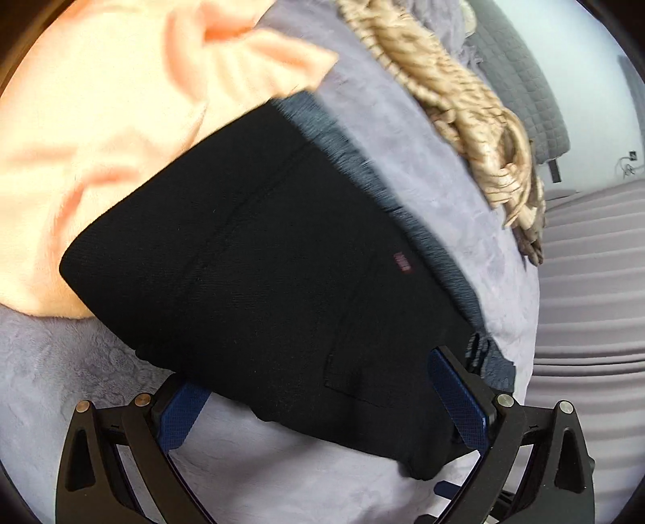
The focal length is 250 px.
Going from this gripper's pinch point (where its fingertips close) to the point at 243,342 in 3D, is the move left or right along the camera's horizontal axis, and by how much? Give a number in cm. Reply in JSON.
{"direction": "left", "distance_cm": 3.8}

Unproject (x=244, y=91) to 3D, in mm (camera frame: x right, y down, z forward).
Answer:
(-60, -138, 143)

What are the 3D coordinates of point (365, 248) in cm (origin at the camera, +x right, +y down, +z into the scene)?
(2.9, -1.8, 17.4)

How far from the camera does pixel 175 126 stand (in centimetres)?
10.4

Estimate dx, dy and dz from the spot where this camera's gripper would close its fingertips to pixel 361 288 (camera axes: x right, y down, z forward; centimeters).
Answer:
(2.5, -2.5, 3.6)

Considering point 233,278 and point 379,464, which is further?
point 379,464

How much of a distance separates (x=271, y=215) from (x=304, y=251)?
0.092ft

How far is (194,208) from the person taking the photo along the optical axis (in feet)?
0.349

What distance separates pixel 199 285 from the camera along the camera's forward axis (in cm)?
10.3

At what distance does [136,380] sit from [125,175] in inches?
4.07

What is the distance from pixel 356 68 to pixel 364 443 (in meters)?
0.381

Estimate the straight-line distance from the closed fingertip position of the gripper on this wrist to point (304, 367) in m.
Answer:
0.020

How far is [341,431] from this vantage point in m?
0.144

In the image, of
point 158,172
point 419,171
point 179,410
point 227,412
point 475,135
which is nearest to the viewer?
point 179,410

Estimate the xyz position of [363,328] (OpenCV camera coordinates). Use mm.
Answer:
(26, 37, 164)

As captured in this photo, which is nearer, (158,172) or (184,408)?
(184,408)

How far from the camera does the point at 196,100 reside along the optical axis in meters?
0.112

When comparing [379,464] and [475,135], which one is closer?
[379,464]

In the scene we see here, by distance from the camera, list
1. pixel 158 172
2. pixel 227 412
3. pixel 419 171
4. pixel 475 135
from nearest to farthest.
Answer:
pixel 158 172
pixel 227 412
pixel 419 171
pixel 475 135

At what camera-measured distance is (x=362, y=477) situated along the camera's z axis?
0.555ft

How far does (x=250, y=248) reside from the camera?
0.122 m

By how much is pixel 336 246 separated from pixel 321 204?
0.029m

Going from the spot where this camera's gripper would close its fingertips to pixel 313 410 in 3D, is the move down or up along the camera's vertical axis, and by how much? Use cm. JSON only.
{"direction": "down", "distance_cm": 4.6}

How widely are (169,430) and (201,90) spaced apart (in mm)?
182

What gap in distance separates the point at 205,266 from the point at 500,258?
51.9cm

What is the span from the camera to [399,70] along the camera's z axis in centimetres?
28.3

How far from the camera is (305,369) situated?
131 mm
